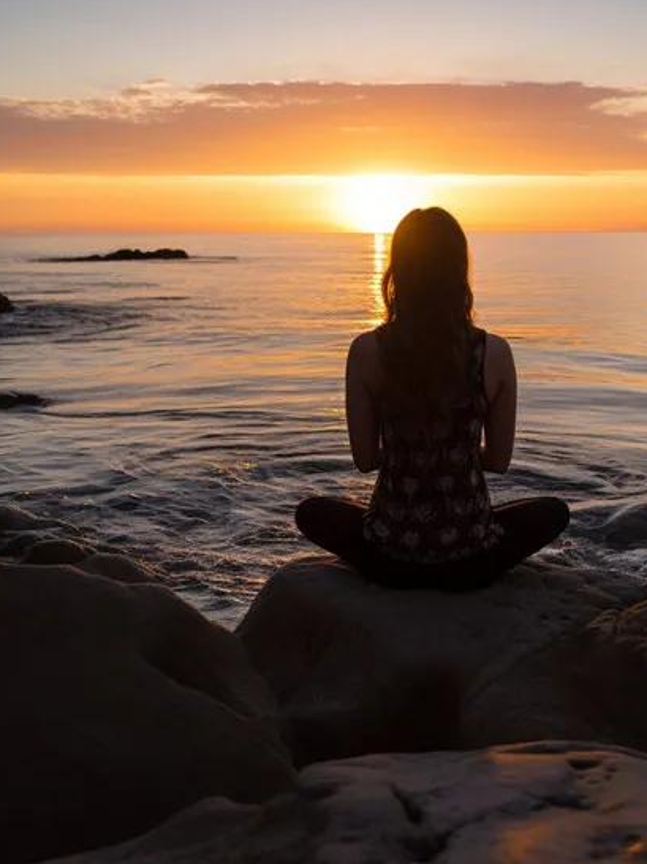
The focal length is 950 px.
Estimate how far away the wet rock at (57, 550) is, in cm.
472.3
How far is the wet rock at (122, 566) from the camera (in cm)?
423.0
